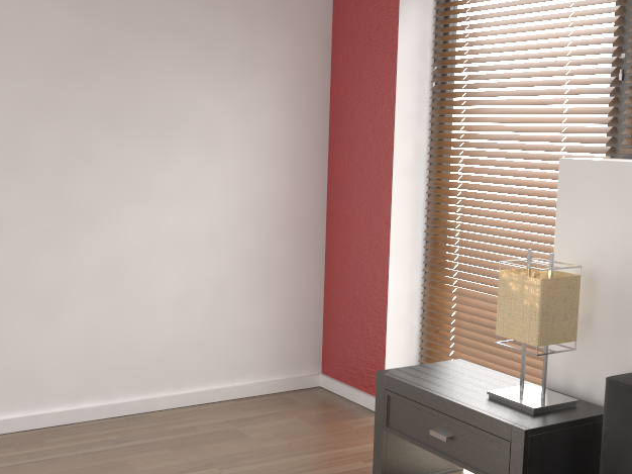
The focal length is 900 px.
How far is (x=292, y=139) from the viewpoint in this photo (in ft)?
14.0

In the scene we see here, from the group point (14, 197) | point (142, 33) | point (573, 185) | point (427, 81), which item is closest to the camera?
point (573, 185)

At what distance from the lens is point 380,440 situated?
10.7 ft

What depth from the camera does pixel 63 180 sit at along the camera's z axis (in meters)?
3.66

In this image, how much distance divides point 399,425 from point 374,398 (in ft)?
3.19

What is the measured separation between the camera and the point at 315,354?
4489 mm

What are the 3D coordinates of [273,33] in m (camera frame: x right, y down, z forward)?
(-0.20, -0.94, 4.14)

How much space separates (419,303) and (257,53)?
4.49ft

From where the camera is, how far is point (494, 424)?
2.78 meters

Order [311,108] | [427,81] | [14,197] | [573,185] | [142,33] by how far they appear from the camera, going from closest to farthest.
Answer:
1. [573,185]
2. [14,197]
3. [142,33]
4. [427,81]
5. [311,108]

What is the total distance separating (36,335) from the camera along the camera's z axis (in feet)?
12.0

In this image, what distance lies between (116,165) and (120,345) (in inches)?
31.2

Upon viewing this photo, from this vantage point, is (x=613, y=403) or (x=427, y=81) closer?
(x=613, y=403)

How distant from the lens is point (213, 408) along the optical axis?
4.08m

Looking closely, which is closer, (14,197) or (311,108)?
(14,197)

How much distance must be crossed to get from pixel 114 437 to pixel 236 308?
34.2 inches

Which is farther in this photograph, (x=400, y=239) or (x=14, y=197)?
(x=400, y=239)

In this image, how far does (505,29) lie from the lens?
3.66 metres

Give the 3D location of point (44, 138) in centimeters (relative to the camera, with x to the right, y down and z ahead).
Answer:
(-111, -40, 359)

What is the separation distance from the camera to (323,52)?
4.30 meters

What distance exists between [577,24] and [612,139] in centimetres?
44

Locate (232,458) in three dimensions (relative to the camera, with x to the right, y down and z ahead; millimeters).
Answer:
(-326, 863, 3484)

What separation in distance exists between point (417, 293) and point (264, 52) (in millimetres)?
1314
